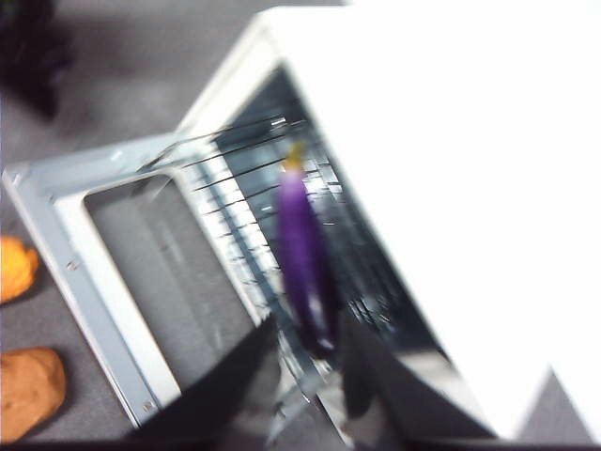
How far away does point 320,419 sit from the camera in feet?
1.47

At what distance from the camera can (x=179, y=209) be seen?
0.43 metres

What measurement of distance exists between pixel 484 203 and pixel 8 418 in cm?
39.6

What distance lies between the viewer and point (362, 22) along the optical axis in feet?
1.18

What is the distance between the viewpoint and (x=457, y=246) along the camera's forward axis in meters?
0.34

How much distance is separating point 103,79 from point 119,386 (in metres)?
0.30

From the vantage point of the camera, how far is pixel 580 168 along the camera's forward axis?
61.4cm

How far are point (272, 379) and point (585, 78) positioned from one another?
64.8cm

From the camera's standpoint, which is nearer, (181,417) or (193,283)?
(181,417)

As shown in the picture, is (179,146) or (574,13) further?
(574,13)

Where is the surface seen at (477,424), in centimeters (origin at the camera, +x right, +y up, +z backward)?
(2.7, -3.2, -6.8)

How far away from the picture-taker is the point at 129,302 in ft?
1.08

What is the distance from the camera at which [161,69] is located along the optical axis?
0.47 metres

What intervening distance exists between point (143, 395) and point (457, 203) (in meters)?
0.29

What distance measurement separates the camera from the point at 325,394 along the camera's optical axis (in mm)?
417

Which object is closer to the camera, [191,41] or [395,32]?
[395,32]

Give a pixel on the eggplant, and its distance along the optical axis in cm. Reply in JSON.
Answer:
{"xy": [302, 246], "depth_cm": 36.8}

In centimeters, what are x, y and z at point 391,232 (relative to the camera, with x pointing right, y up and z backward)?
(5.8, -0.6, -29.6)
